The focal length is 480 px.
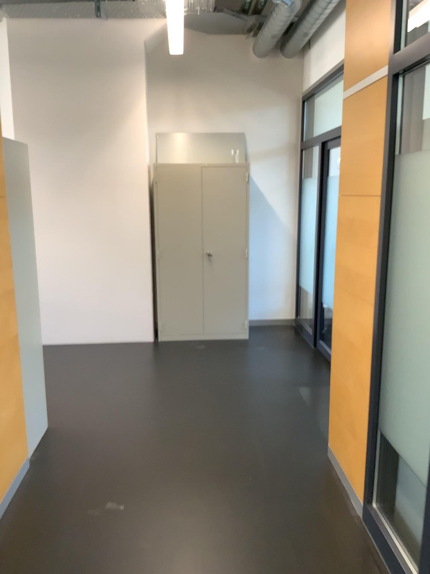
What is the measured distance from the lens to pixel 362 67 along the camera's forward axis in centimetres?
220

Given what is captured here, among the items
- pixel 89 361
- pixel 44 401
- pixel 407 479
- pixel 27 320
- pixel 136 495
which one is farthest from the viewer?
pixel 89 361

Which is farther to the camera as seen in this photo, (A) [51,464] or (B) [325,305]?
(B) [325,305]

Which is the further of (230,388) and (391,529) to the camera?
(230,388)

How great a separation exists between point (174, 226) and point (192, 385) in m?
1.74

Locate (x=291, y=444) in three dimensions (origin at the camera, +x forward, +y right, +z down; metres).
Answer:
(3.10, 0.50, 1.05)

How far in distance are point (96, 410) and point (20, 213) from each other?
5.30 ft

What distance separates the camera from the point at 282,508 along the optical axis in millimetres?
2457

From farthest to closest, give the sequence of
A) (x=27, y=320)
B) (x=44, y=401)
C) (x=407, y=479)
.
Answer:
(x=44, y=401) → (x=27, y=320) → (x=407, y=479)

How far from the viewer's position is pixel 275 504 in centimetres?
249

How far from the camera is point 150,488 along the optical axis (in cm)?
262

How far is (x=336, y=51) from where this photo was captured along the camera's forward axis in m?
4.06

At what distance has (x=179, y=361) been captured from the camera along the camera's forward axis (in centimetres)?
467

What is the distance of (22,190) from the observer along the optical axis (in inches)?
107

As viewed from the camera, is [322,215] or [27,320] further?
[322,215]

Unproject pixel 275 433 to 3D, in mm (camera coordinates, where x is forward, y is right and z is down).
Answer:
(3244, 413, 1023)

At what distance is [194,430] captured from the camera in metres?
3.28

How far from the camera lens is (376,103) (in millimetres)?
2184

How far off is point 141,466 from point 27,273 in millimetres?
1307

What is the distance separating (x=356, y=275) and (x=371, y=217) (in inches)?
11.8

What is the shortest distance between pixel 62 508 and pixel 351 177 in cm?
221

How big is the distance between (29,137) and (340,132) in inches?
145

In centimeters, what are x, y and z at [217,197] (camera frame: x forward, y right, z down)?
(500, 3, -86)
